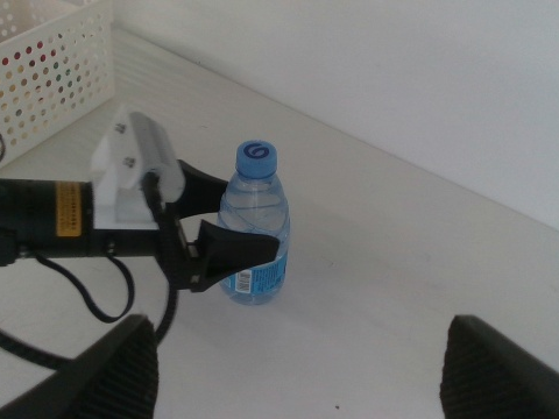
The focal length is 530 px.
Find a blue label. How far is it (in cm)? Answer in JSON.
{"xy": [263, 279], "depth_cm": 46.2}
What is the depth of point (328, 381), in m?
0.45
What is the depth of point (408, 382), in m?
0.46
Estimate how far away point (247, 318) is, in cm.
49.4
